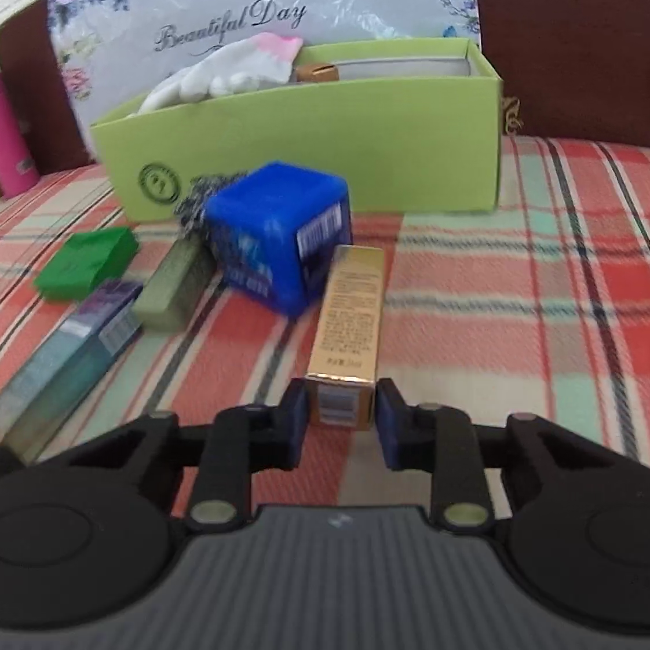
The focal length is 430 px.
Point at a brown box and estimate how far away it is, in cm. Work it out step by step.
Pixel: (342, 364)
Edges: (316, 333), (377, 339)
Span in pixels = √((377 − 316)² + (339 − 333)²) = 61 px
Physical span ≈ 2.0 cm
Depth = focal length × physical span / span in pixels = 430 × 2.0 / 61 = 14.1 cm
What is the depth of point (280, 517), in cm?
5.6
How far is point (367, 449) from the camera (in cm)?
15.3
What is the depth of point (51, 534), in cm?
4.3
